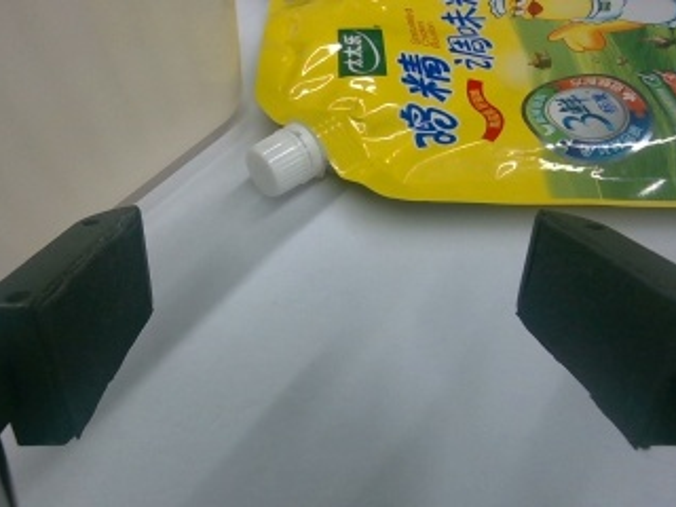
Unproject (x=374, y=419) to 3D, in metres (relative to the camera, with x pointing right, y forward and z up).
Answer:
(0.010, 0.127, -0.045)

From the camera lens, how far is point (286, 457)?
12.1 centimetres

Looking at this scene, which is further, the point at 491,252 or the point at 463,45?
the point at 463,45

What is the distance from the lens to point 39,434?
0.215ft

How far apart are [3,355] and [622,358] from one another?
0.093m

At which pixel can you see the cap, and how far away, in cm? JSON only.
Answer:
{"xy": [284, 161], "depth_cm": 15.5}

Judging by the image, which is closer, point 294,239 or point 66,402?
point 66,402

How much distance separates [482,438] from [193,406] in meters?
0.080

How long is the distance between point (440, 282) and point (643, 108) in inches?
3.86

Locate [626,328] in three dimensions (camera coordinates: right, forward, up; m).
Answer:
(0.045, 0.074, -0.012)

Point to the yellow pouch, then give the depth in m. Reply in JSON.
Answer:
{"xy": [514, 96], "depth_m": 0.180}

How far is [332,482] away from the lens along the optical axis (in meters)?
0.117

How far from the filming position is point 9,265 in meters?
0.137

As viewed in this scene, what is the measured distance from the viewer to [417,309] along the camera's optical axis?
0.146m

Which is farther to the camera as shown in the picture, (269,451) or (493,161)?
(493,161)

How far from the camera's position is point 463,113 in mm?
179

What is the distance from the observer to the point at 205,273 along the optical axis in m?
0.152

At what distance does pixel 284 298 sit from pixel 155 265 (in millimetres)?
47

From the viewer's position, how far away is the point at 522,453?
123 millimetres
